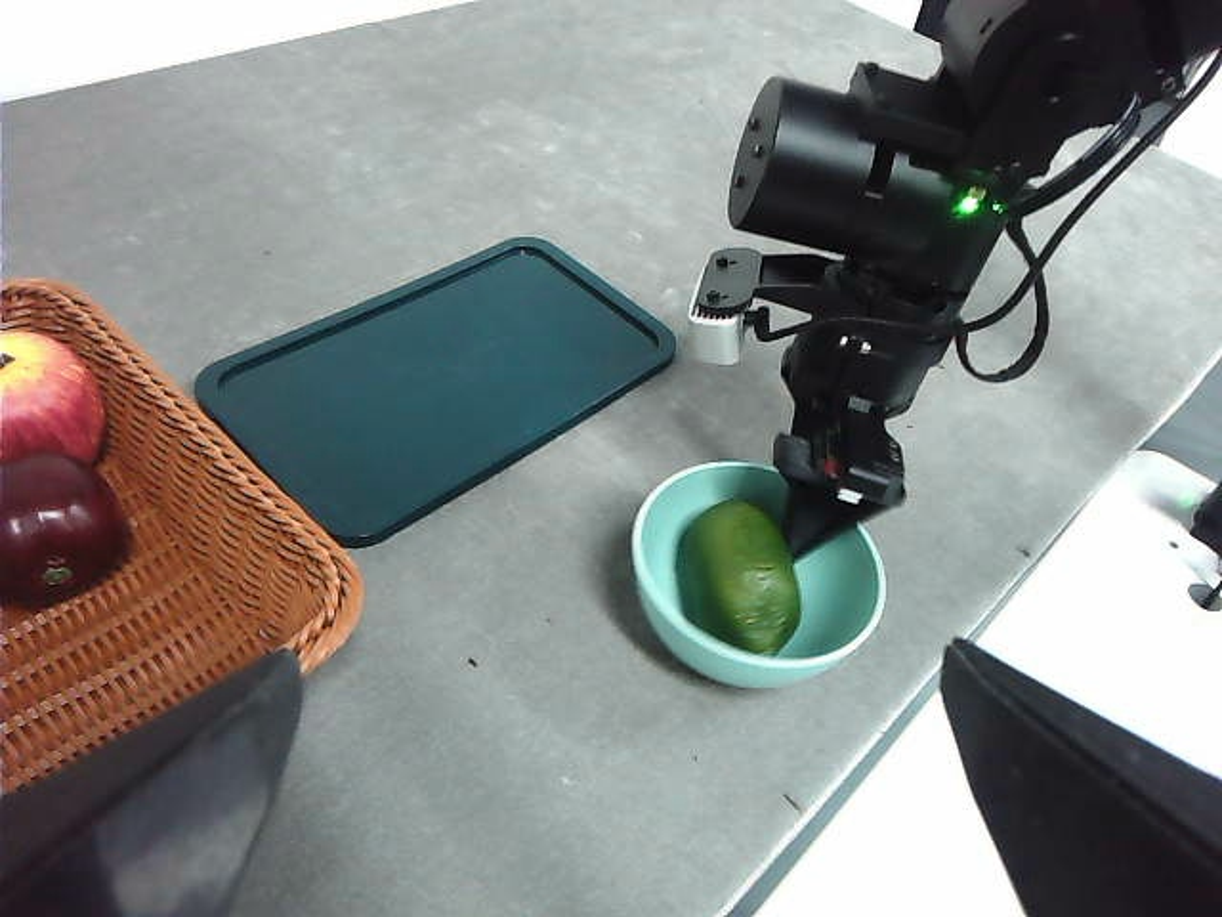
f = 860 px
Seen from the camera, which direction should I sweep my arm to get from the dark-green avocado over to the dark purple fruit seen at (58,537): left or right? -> Left
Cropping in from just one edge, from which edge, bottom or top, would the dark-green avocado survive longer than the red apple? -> Top
